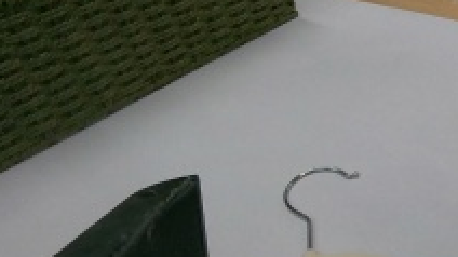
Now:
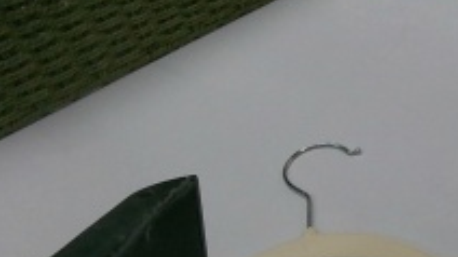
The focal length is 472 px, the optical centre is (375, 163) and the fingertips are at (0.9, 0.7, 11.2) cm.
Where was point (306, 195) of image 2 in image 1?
[306, 218]
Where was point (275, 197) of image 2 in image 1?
[276, 220]
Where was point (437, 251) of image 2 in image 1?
out of view
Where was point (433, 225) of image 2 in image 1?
[428, 245]
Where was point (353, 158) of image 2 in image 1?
[351, 182]
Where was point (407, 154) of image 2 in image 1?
[403, 177]
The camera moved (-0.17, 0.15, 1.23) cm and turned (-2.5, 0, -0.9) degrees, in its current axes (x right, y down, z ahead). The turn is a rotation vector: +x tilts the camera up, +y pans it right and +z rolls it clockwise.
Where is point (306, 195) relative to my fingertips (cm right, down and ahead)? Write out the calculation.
In image 1: (306, 218)
Lens distortion: small
Corrected for the turn = (306, 218) rotated by (2.5, 0, 0.9) degrees = (306, 196)
Disparity in y = 196 - 195 = 1 px, too small to triangulate
Depth ~ 28.7 cm
Right of the camera = (x - centre x) * depth / focal length = (306 - 375) * 28.7 / 472 = -4.2 cm
Down from the camera = (y - centre y) * depth / focal length = (195 - 163) * 28.7 / 472 = 1.9 cm
From the fingertips = (right, down, depth) - fingertips = (-4.2, 1.9, 28.7) - (0.9, 0.7, 11.2) = (-5.1, 1.2, 17.5) cm
If I closed now, would that point be between the fingertips? no
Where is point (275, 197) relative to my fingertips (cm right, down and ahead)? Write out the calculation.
In image 1: (276, 220)
Lens distortion: small
Corrected for the turn = (276, 220) rotated by (2.5, 0, 0.9) degrees = (276, 198)
Disparity in x = 276 - 275 = 1 px, too small to triangulate
Depth ~ 29.1 cm
Right of the camera = (x - centre x) * depth / focal length = (275 - 375) * 29.1 / 472 = -6.2 cm
Down from the camera = (y - centre y) * depth / focal length = (197 - 163) * 29.1 / 472 = 2.1 cm
From the fingertips = (right, down, depth) - fingertips = (-6.2, 2.1, 29.1) - (0.9, 0.7, 11.2) = (-7.1, 1.4, 17.9) cm
If I closed now, would that point be between the fingertips? no
